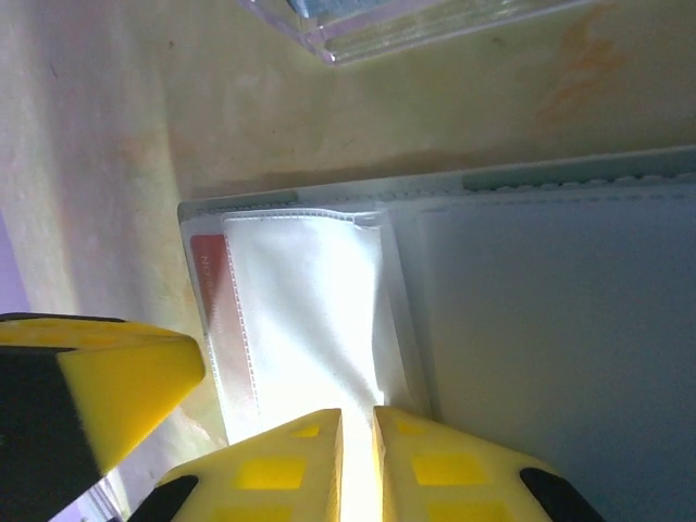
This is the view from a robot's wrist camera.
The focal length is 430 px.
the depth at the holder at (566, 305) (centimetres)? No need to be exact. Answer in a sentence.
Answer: The holder at (566, 305) is at a depth of 6 centimetres.
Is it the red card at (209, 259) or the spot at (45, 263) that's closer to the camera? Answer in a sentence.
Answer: Between the spot at (45, 263) and the red card at (209, 259), the nearer to the camera turns out to be the red card at (209, 259).
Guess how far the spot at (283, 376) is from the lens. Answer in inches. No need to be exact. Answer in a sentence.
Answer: In camera coordinates, the spot at (283, 376) has a depth of 5 inches.
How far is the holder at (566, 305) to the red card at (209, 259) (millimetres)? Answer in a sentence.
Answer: The holder at (566, 305) and the red card at (209, 259) are 103 millimetres apart.
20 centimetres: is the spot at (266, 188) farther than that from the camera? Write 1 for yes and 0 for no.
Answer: 0
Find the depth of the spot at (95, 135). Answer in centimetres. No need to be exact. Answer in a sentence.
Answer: The camera is separated from the spot at (95, 135) by 19 centimetres.
